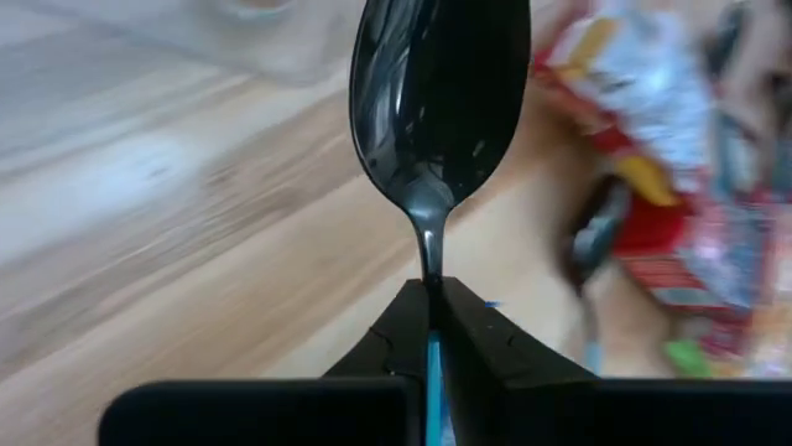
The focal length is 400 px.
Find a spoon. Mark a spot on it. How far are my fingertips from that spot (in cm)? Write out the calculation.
Where the fingertips would meet: at (435, 296), depth ≈ 11.0 cm
Spoon: at (441, 60), depth ≈ 9.3 cm
Ahead = object depth − fingertip depth = 9.3 − 11.0 = -1.7 cm
Right of the fingertips ≈ 0.0 cm
Down from the fingertips ≈ -5.8 cm
Total distance = √(ahead² + right² + down²) = √((-1.7)² + 0.0² + (-5.8)²) = 6.0 cm
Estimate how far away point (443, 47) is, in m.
0.09
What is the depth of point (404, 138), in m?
0.10
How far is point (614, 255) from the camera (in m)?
0.24
